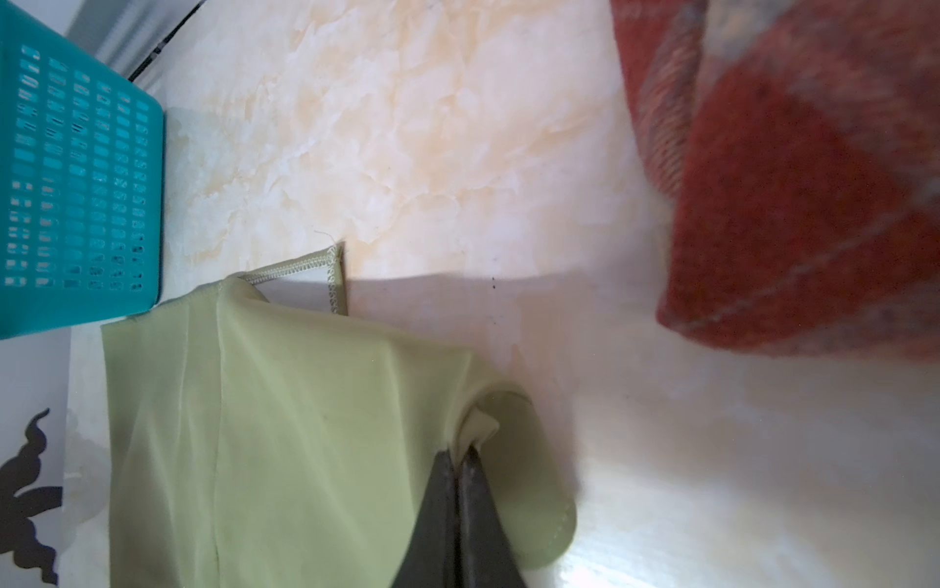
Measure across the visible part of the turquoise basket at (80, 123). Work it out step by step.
Real size ≈ 20.8 cm
Opposite edges: (82, 50), (82, 322)
Apparent size = 322 − 50 = 272 px
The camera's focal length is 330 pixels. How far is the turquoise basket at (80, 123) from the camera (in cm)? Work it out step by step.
Distance from the camera = focal length × real size / apparent size = 330 × 20.8 / 272 = 25.2 cm
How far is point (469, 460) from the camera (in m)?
0.086
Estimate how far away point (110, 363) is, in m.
0.343
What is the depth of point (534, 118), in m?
0.132
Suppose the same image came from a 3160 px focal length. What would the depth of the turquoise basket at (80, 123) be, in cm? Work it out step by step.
Distance from the camera = focal length × real size / apparent size = 3160 × 20.8 / 272 = 241.6 cm
